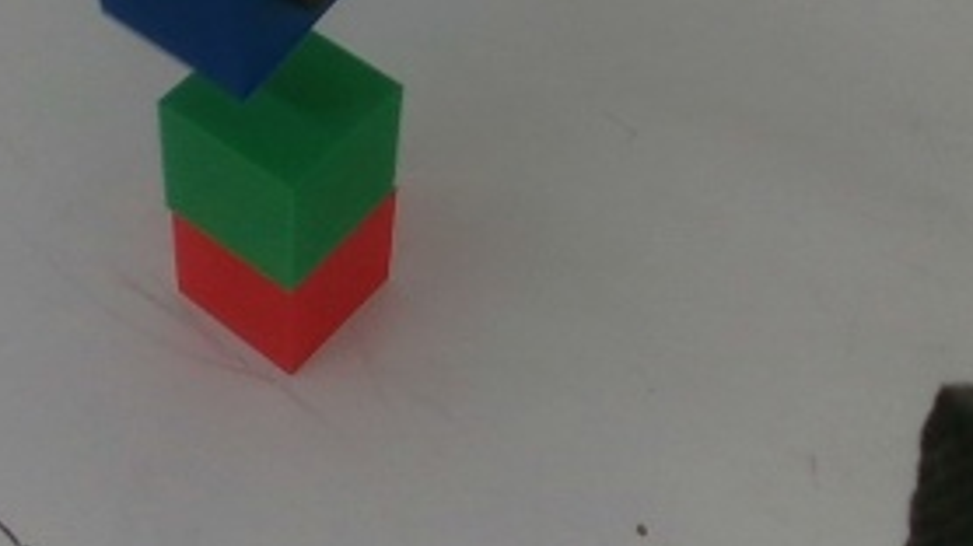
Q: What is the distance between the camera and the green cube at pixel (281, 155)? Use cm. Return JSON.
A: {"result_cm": 43.7}
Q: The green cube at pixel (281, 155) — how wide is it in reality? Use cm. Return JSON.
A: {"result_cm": 6.9}
